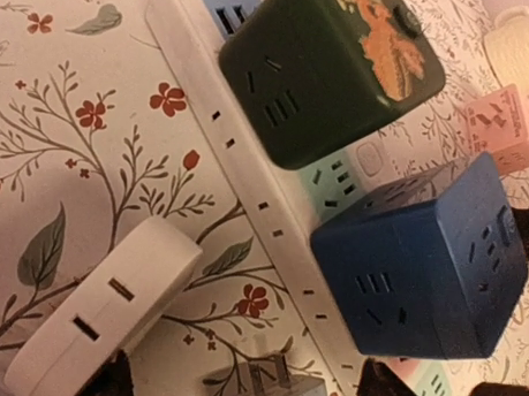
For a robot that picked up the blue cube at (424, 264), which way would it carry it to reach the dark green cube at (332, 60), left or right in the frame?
Left.

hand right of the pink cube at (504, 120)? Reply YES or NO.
NO.

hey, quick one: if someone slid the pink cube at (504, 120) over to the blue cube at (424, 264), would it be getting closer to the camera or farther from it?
Closer.

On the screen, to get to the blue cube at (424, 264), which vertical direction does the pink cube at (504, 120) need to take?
Down.

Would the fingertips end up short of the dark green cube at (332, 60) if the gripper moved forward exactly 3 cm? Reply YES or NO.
YES.

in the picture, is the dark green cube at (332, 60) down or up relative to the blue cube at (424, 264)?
Up.

